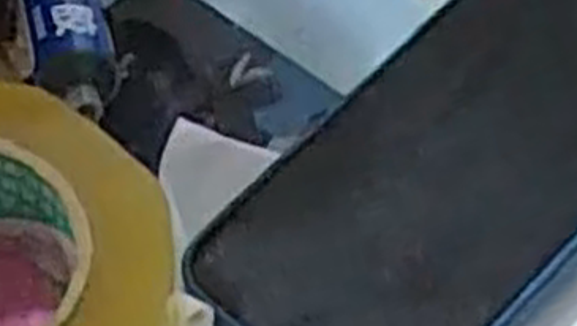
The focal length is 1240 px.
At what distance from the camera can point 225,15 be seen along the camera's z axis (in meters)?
0.396

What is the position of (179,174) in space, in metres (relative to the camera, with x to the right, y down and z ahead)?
(-0.031, 0.003, 0.357)

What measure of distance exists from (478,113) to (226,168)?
0.239 ft

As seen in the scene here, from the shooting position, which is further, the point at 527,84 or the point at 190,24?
the point at 190,24

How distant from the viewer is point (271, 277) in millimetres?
329

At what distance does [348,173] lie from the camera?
0.345 metres

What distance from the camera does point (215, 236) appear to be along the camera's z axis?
0.339m

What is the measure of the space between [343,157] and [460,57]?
1.85 inches

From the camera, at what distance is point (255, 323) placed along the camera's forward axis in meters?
0.323

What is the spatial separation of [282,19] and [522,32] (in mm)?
76

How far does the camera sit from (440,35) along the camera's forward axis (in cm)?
36.9

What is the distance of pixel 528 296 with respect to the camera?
315 mm

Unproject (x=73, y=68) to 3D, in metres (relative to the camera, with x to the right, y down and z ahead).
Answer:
(-0.064, -0.028, 0.365)

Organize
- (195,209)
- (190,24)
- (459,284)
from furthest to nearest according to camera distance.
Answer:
(190,24)
(195,209)
(459,284)

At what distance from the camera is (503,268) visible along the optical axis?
0.316m

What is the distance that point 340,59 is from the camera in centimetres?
37.6

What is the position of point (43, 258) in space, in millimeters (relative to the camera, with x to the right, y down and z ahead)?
(-69, 27, 347)

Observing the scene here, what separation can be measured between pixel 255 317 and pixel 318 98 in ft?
0.255

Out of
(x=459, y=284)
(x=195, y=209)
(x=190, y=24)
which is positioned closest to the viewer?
(x=459, y=284)

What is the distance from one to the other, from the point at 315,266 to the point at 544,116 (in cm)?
7.6

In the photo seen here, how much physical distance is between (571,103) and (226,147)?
0.098m

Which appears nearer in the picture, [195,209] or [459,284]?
[459,284]

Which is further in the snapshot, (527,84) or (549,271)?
(527,84)
